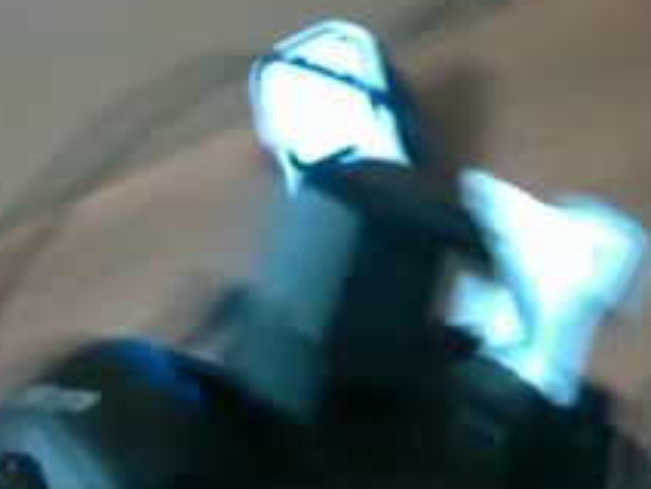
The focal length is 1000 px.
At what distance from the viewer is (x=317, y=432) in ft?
0.977

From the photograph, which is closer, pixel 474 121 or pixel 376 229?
pixel 376 229

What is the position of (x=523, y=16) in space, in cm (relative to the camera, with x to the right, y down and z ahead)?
(14.9, -17.1, 72.8)

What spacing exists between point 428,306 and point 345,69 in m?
0.393

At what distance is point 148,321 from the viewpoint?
2.643 ft

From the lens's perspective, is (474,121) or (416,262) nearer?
(416,262)

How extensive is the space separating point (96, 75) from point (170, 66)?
0.060 m

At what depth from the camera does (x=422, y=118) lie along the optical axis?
2.336ft

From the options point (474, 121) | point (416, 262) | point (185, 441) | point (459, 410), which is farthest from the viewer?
point (474, 121)

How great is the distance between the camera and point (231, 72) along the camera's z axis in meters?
0.833

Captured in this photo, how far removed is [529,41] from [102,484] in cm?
53.2

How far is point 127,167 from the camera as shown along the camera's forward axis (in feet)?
3.039

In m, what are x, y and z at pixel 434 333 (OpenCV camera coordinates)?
(0.035, 0.028, 0.319)

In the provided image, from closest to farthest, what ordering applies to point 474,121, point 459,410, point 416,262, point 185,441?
1. point 185,441
2. point 416,262
3. point 459,410
4. point 474,121

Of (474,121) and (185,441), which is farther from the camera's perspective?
(474,121)

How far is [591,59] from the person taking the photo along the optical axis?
2.190 feet

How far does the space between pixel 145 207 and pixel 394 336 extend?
0.598 meters

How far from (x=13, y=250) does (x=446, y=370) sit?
70.8 cm

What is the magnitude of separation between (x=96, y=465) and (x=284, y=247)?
8.1 cm

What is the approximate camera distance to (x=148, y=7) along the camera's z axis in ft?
2.556

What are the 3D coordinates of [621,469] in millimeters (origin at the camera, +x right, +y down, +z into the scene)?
(110, 83, 364)

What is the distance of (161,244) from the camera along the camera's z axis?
2.770ft

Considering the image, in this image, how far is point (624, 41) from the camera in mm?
657
